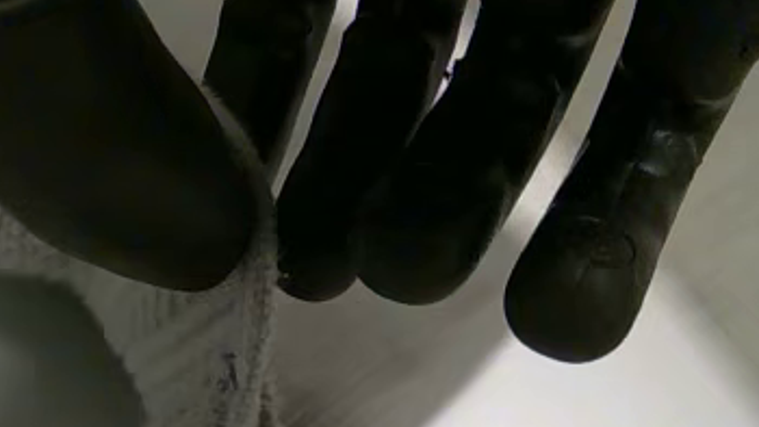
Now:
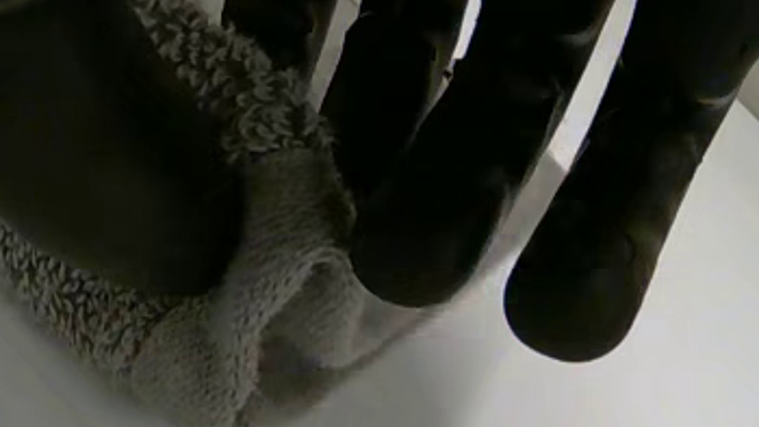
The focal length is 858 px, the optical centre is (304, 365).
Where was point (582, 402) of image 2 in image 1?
out of view
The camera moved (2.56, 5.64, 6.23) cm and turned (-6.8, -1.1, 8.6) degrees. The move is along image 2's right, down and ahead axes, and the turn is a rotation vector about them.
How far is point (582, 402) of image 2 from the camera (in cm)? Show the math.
Same point in image 1: out of view, so can't triangulate
Depth ~ 26.3 cm
